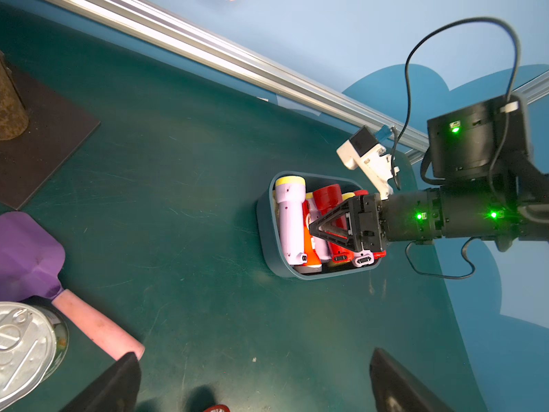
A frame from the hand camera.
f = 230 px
Q1. If I want to set a napkin beside the purple spatula seen at (8, 258) on the side facing the pink handle seen at (113, 339), which side of the purple spatula seen at (8, 258) is that in the image, left or right?
A1. right

Q2. Does dragging the pink handle seen at (113, 339) leftward take it away from the middle of the image?
A2. yes

Q3. Which way should I slide the crop box to centre the purple spatula seen at (8, 258), left or right?
A3. left

